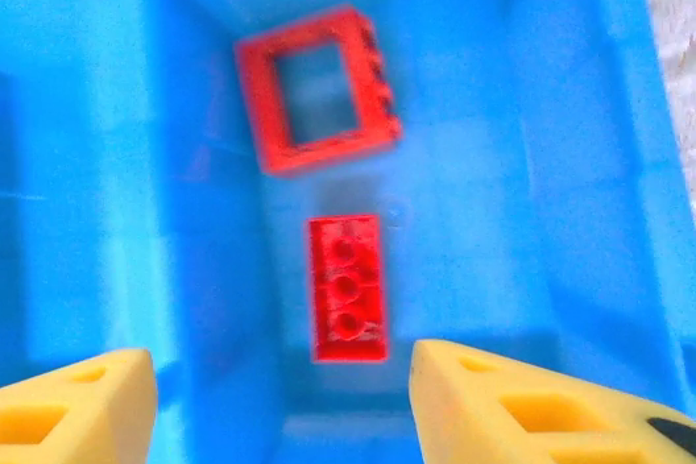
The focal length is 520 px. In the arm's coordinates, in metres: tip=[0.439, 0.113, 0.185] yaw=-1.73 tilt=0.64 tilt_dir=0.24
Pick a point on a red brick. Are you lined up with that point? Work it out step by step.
Red brick: at (348, 289)
Spot straight below the gripper: (371, 295)
Error right in the image ≈ -0.011 m
Error up in the image ≈ 0.002 m
Image right, in the arm's axes = (cos(yaw), sin(yaw)) = (cos(-1.73), sin(-1.73)) = (-0.159, -0.987)
Image up, in the arm's axes = (-sin(yaw), cos(yaw)) = (0.987, -0.159)
Move = error right · image right + error up · image up = -0.011 · (-0.159, -0.987) + 0.002 · (0.987, -0.159) = (0.004, 0.011) m
New position = tip + move = (0.439, 0.113) + (0.004, 0.011) = (0.443, 0.124) m
Distance to move = √(0.004² + 0.011²) = 0.012 m
Lined up (within 0.02 m)? 0.012 < 0.02, so yes
